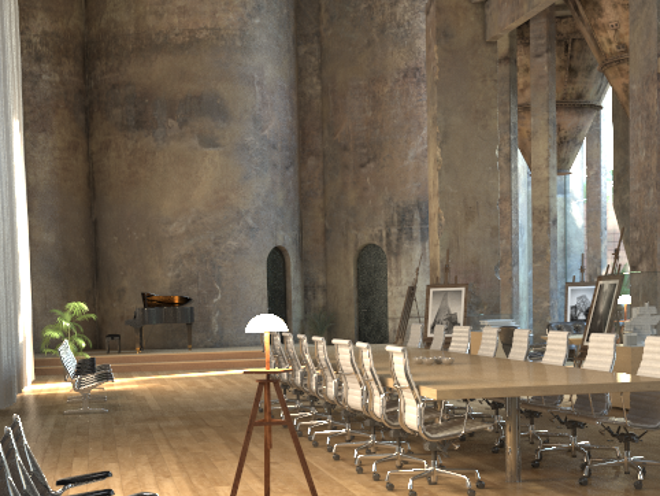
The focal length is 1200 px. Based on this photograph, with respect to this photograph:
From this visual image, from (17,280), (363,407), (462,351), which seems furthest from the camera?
(17,280)

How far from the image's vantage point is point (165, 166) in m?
27.1

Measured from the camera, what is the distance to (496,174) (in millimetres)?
21666

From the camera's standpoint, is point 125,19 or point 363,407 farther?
point 125,19

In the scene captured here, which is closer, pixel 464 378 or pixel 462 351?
pixel 464 378

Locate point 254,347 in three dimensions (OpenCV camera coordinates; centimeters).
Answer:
(-169, 221, 2675)

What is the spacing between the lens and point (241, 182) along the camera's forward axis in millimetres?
27451

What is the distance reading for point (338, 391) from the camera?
11807 mm

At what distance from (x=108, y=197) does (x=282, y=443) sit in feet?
56.8

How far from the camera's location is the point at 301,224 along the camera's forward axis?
29.4 m

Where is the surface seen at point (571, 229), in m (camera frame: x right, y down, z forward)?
(8.54, -0.57, 44.18)

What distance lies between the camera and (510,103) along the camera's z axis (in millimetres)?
22769

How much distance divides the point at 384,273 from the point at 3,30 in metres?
12.9

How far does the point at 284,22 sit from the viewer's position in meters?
28.7

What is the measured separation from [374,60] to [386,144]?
1930 mm

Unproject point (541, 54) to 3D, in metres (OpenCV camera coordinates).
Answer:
(3.49, -3.17, 21.03)

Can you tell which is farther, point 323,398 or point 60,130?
point 60,130

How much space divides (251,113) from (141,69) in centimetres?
263

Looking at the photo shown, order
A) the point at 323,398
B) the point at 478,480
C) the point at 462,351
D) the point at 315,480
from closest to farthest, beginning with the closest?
the point at 478,480 → the point at 315,480 → the point at 323,398 → the point at 462,351

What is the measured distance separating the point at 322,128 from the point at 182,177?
167 inches

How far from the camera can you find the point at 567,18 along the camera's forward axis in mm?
23050

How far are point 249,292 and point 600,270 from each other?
7611 mm

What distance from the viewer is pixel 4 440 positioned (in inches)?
192
